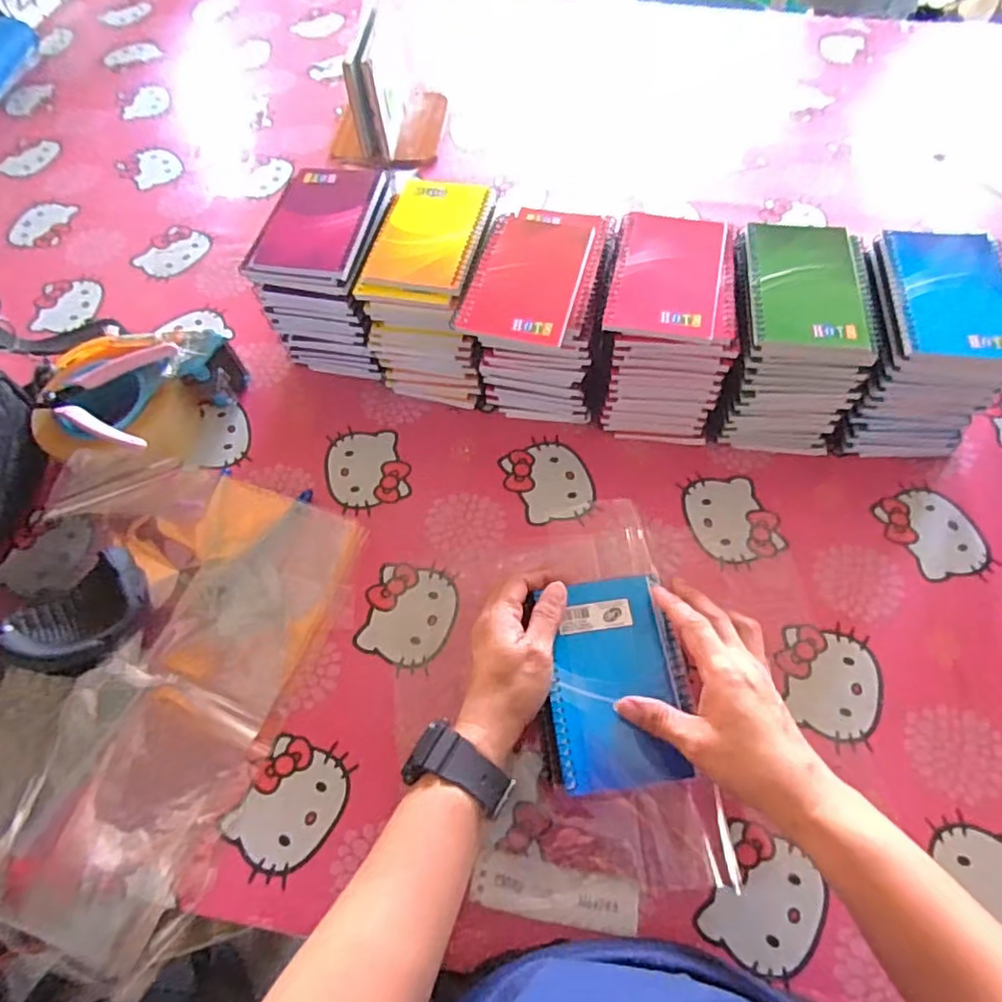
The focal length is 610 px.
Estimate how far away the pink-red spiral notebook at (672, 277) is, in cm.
48.8
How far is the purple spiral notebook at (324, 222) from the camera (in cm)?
53.8
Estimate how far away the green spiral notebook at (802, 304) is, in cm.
47.9
